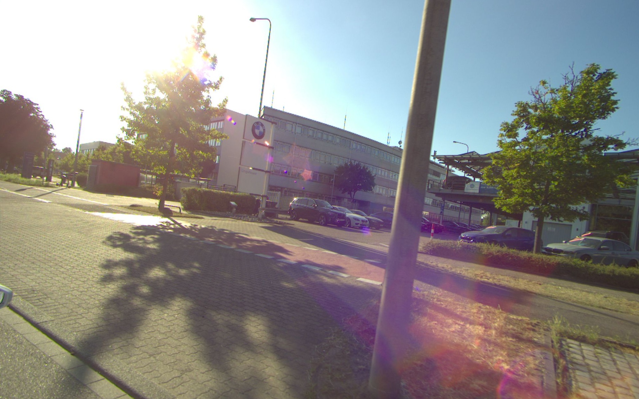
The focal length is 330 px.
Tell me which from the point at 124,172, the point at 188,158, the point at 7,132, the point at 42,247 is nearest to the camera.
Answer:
the point at 42,247

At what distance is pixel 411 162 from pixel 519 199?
1139 centimetres

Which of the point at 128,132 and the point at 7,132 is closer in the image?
the point at 128,132

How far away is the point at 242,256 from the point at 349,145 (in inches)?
2252

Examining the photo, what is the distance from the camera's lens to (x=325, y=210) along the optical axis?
21957 millimetres

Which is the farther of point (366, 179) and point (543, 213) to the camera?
point (366, 179)

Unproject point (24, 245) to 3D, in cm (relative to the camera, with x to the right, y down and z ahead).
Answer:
(-586, 70, 648)

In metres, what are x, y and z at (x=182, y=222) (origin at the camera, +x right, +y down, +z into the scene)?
(-5.55, 0.57, 13.20)

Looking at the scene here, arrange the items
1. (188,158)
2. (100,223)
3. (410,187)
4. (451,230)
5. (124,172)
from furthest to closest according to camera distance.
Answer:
(451,230)
(124,172)
(188,158)
(100,223)
(410,187)

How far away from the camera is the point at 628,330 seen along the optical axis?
5.60 meters

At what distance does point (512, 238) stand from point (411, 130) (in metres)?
16.6

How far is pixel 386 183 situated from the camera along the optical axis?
71115 millimetres

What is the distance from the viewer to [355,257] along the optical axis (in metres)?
9.60

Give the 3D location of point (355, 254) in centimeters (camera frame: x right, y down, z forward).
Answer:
(109, 139, 1024)

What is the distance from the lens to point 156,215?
14.8 meters

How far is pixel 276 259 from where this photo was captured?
790cm

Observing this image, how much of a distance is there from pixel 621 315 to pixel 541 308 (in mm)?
1678

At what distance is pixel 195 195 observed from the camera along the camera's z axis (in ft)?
66.4

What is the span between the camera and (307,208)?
75.8 ft

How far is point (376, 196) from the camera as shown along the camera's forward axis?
2717 inches

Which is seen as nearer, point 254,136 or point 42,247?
point 42,247

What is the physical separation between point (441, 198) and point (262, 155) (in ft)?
79.7

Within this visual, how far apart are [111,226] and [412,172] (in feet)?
34.5
